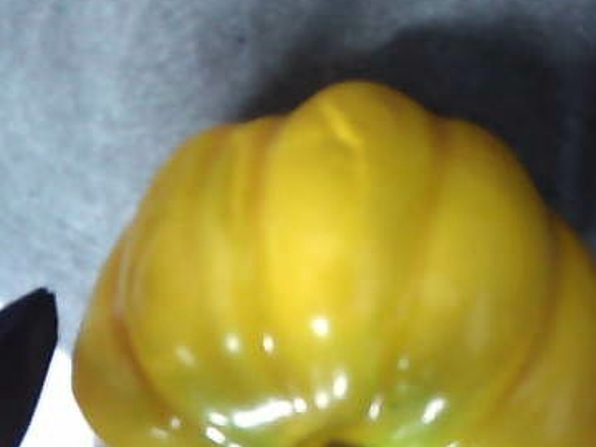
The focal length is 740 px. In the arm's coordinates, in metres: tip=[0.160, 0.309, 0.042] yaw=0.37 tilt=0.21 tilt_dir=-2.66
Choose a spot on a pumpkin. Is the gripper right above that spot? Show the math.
Pumpkin: at (351, 298)
Where the gripper would land: (337, 311)
Gap right in the image ≈ 0.007 m
Gap up in the image ≈ 0.024 m
Image right, in the arm's axes = (cos(yaw), sin(yaw)) = (cos(0.37), sin(0.37)) = (0.932, 0.362)
Image up, in the arm's axes = (-sin(yaw), cos(yaw)) = (-0.362, 0.932)
Move = gap right · image right + gap up · image up = 0.007 · (0.932, 0.362) + 0.024 · (-0.362, 0.932) = (-0.002, 0.025) m
Target = tip + move = (0.160, 0.309) + (-0.002, 0.025) = (0.158, 0.334) m
Length of the move = √((-0.002)² + 0.025²) = 0.025 m
Lined up (within 0.02 m)? 0.025 ≥ 0.02, so no
